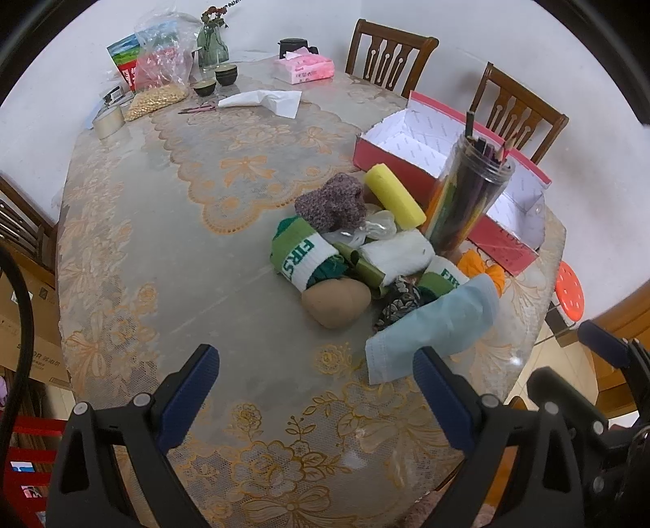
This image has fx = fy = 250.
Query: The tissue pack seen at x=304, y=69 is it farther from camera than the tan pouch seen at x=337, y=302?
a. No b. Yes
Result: b. Yes
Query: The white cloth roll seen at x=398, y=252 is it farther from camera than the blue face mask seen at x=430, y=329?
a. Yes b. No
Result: a. Yes
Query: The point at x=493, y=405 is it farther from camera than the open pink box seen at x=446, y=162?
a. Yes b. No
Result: b. No
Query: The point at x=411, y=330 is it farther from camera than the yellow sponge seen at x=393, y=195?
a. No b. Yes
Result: a. No
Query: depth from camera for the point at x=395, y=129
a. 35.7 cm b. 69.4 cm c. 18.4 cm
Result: a. 35.7 cm
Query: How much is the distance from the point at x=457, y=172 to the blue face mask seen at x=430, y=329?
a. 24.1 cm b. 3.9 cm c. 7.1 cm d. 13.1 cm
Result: d. 13.1 cm
